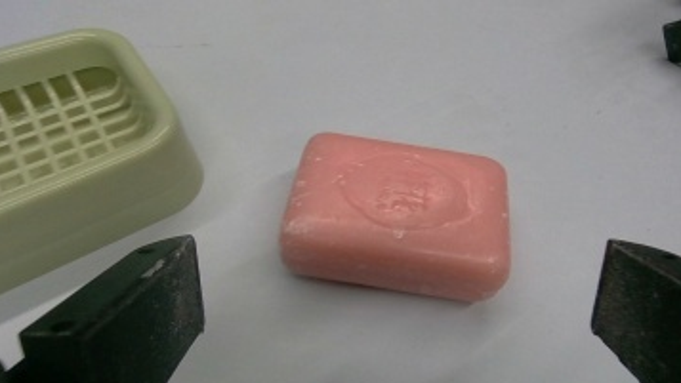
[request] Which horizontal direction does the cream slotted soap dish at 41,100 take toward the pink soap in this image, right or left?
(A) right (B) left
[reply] A
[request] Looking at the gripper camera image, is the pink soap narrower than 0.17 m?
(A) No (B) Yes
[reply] B
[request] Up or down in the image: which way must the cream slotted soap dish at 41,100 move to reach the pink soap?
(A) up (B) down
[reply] B
